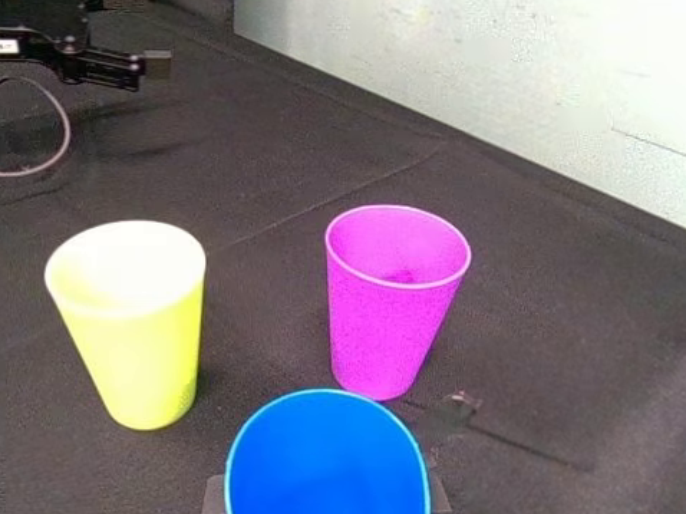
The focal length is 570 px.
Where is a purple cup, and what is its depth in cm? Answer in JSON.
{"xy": [395, 300], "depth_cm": 23.4}
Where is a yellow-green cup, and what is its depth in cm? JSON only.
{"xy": [127, 322], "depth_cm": 20.8}
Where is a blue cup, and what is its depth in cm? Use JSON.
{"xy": [325, 503], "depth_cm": 19.6}
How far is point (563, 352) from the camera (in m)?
0.321
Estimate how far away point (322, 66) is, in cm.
103.1
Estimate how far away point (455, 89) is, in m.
0.829
